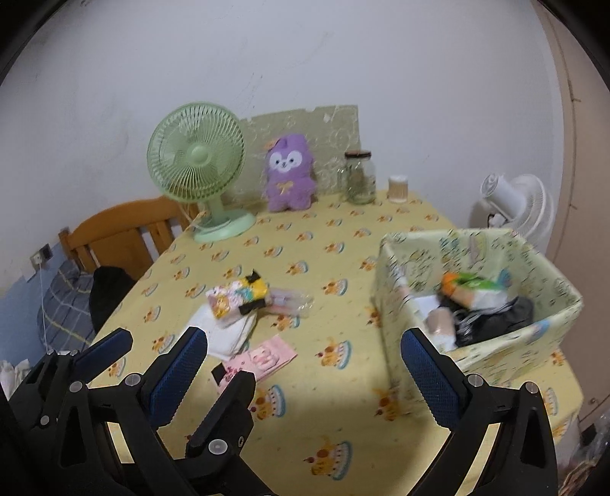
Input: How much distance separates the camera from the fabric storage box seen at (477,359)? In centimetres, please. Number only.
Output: 10.2
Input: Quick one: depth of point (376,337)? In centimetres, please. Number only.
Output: 24.7
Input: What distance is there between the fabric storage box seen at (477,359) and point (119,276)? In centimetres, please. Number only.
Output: 98.5
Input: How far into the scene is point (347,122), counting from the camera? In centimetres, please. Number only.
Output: 59.3
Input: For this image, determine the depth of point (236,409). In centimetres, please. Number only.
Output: 8.0
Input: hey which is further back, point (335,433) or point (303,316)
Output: point (303,316)
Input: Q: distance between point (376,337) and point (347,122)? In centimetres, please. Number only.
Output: 60.5
